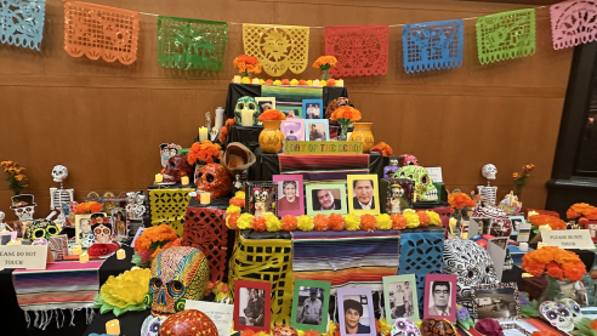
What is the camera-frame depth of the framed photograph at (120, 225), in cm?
301.6
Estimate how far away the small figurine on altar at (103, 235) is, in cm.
281.1
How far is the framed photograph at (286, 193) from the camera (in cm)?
204.7
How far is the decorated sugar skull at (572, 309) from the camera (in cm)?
198.7
